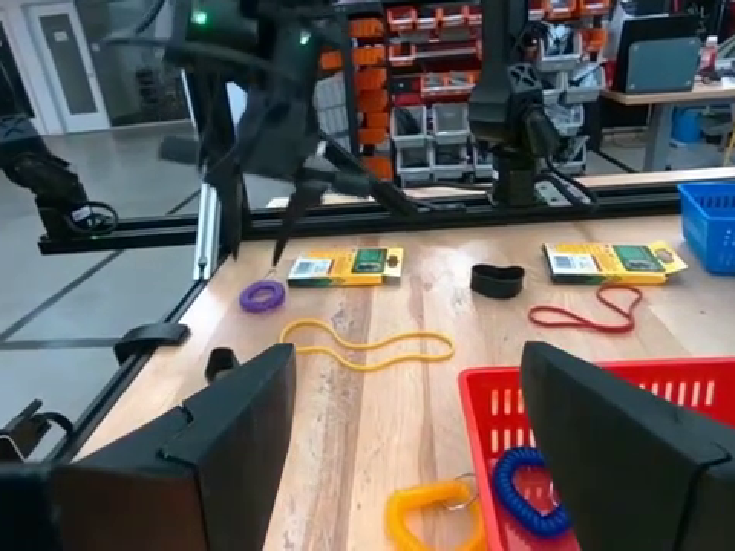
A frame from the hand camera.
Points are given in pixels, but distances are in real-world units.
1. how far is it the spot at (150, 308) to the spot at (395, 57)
1.628 meters
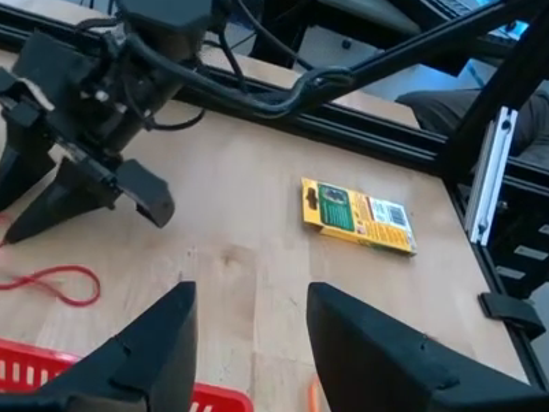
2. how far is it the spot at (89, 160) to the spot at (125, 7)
0.104 meters
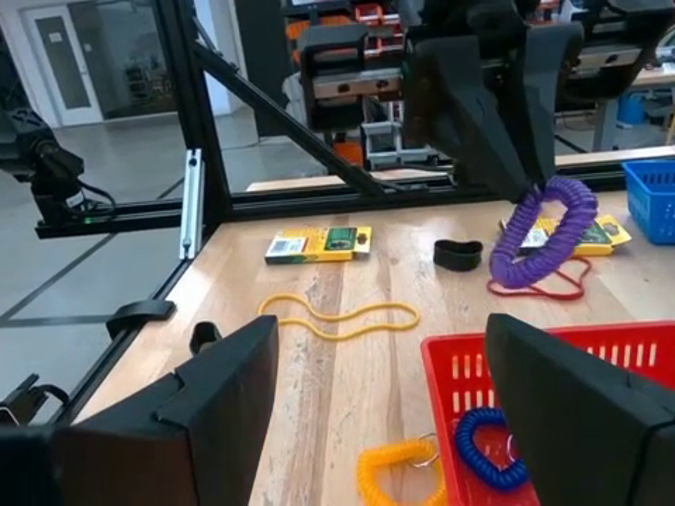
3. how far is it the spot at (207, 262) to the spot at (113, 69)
5.037 meters
